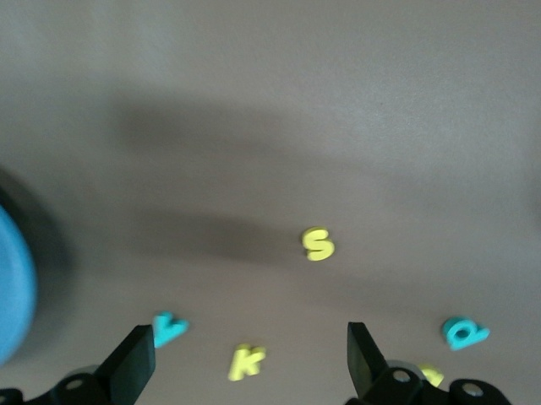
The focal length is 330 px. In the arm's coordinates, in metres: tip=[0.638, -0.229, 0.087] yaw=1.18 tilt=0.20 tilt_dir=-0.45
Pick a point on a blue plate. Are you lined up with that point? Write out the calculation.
Blue plate: at (18, 272)
Going straight down, the gripper lands at: (261, 249)
Gap right in the image ≈ -0.189 m
Gap up in the image ≈ -0.011 m
Image right, in the arm's axes = (cos(yaw), sin(yaw)) = (cos(1.18), sin(1.18)) = (0.381, 0.925)
Image up, in the arm's axes = (-sin(yaw), cos(yaw)) = (-0.925, 0.381)
Move = gap right × image right + gap up × image up = -0.189 × (0.381, 0.925) + (-0.011) × (-0.925, 0.381) = (-0.062, -0.179) m
Goal = tip + move = (0.638, -0.229) + (-0.062, -0.179) = (0.576, -0.408) m
Length of the move = √((-0.062)² + (-0.179)²) = 0.189 m
Lined up (within 0.02 m)? 0.189 ≥ 0.02, so no
